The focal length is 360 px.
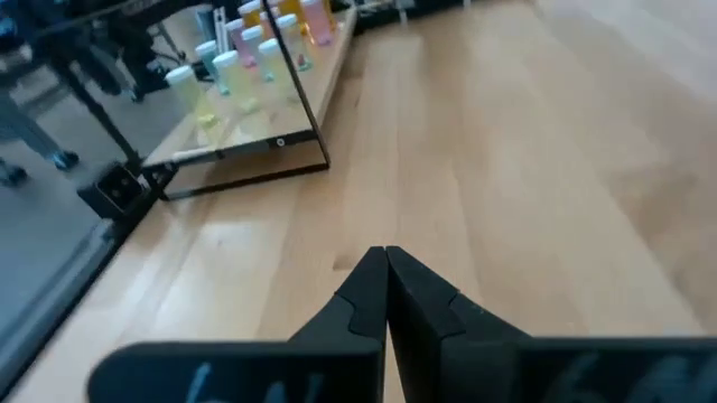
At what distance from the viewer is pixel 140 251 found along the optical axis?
35.0 cm

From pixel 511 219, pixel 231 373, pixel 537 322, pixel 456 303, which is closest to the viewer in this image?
pixel 231 373

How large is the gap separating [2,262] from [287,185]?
2.604m

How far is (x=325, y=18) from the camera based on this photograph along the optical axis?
0.493 metres

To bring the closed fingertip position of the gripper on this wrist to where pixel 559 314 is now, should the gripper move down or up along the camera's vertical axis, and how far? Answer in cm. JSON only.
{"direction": "down", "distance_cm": 4.1}

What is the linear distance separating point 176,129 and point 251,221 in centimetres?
19.0

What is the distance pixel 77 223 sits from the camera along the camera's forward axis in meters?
2.165

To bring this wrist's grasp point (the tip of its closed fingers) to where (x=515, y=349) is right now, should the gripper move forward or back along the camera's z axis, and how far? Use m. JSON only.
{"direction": "back", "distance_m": 0.065}

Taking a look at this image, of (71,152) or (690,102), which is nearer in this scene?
(690,102)

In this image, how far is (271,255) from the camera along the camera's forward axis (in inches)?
11.39

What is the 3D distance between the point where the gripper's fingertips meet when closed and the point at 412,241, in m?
0.151

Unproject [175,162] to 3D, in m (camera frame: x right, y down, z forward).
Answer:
(-0.189, -0.038, 0.373)

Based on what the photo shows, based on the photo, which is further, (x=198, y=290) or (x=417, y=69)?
(x=417, y=69)

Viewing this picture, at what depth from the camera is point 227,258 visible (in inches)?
11.93

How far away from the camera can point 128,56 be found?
0.743 meters

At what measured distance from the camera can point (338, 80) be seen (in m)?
0.521

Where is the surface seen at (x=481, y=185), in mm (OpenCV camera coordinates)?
(94, -11, 278)

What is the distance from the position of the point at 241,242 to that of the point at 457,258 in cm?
18.4

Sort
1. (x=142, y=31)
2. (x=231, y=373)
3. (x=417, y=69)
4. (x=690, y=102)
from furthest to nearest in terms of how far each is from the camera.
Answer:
(x=142, y=31) → (x=417, y=69) → (x=690, y=102) → (x=231, y=373)

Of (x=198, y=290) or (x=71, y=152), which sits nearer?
(x=198, y=290)

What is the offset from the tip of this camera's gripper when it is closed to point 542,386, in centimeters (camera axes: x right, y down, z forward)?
(0.9, 0.2, -7.0)

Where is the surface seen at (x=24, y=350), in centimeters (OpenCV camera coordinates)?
(-26.8, 12.1, 28.8)

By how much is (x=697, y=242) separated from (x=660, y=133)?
10.3cm

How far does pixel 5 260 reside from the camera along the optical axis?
206.3 cm

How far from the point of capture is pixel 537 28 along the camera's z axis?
0.454 meters

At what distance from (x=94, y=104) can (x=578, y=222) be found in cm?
42.2

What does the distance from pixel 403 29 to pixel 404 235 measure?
1.523ft
